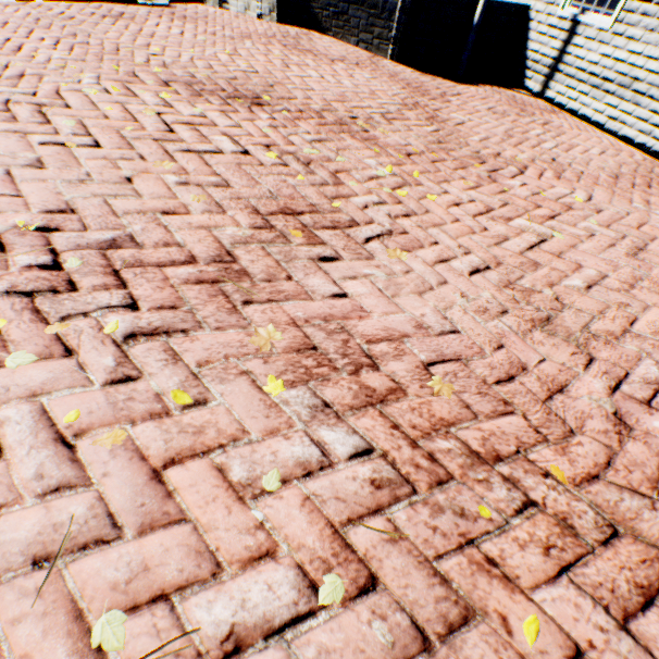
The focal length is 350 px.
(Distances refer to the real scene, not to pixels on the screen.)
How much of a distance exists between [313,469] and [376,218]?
6.01 ft

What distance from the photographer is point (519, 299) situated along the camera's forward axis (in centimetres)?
220

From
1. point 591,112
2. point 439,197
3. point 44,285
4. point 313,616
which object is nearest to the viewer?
point 313,616

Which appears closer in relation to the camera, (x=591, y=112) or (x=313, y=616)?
(x=313, y=616)

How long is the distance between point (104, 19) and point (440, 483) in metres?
6.95

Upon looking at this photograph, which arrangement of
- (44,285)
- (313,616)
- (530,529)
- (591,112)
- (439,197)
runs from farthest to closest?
1. (591,112)
2. (439,197)
3. (44,285)
4. (530,529)
5. (313,616)

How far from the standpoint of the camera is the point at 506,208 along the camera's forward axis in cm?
299

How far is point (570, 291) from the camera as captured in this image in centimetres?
234

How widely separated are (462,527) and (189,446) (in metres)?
1.03

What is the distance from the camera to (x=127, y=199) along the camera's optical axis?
6.99 feet

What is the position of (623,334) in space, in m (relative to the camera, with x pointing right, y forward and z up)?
(1.80, 2.13, -0.03)

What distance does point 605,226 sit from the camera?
3053mm

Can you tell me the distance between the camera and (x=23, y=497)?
1086 millimetres

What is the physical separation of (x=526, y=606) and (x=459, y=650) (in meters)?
0.28

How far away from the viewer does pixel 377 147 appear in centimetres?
334

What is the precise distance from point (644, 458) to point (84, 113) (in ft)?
13.8

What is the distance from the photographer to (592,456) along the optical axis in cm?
155

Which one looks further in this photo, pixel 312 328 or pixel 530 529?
pixel 312 328

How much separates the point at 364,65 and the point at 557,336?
200 inches

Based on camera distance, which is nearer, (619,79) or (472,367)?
(472,367)

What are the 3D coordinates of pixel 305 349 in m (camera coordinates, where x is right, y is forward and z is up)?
(-0.12, 1.65, -0.09)

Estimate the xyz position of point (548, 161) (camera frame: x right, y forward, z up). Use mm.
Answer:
(2472, 3926, 1898)

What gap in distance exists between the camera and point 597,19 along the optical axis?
16.2 ft
